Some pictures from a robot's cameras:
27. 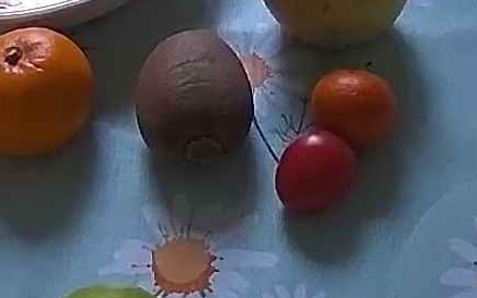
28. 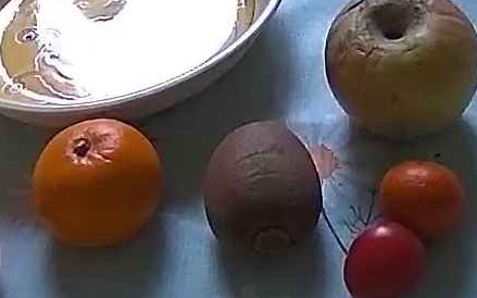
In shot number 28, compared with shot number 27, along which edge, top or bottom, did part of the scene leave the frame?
Bottom
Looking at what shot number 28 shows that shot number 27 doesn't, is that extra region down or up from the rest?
Up
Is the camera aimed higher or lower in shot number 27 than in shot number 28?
Lower
